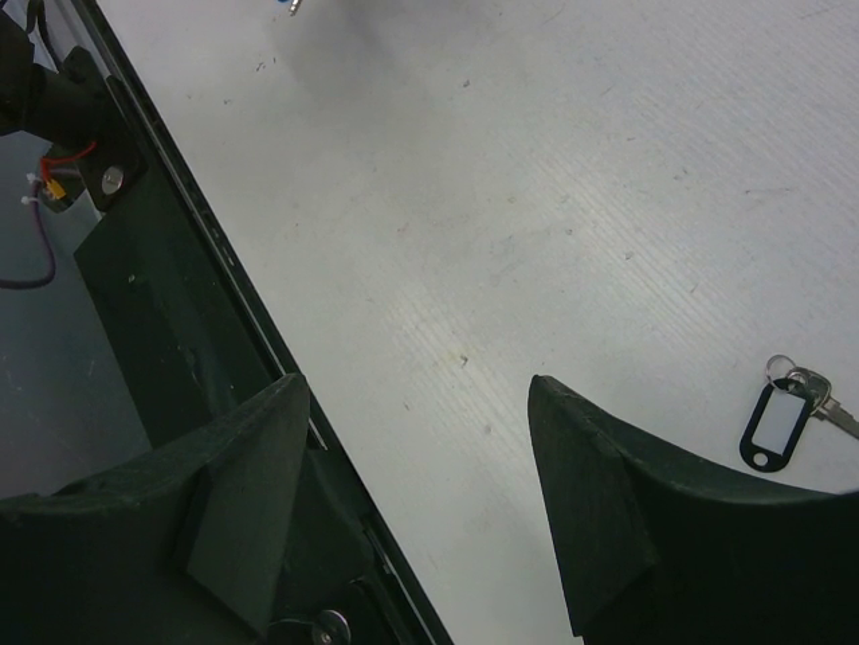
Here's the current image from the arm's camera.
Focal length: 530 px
Operator: Tell me how long the black-tagged key @ [785, 403] is, end to end. Report lengths in mm. Reply in plain English.
Robot: About 47 millimeters.
